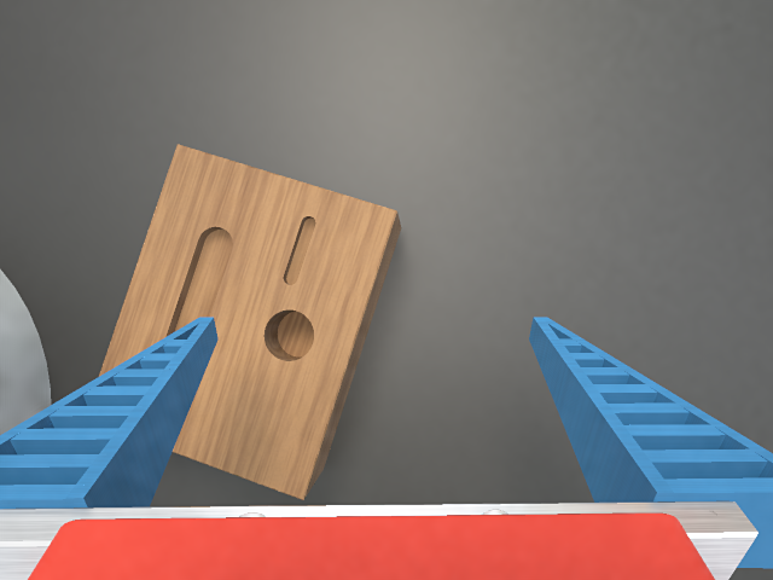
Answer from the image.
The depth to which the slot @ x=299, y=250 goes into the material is 4 mm.
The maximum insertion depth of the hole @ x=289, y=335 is 14 mm.
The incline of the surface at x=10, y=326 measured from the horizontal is 80°.
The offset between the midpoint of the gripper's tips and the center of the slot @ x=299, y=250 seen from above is 38 mm.
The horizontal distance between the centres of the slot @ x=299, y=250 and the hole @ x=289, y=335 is 29 mm.
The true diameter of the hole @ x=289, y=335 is 17 mm.
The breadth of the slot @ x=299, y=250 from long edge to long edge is 5 mm.
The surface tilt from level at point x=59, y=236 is 0°.
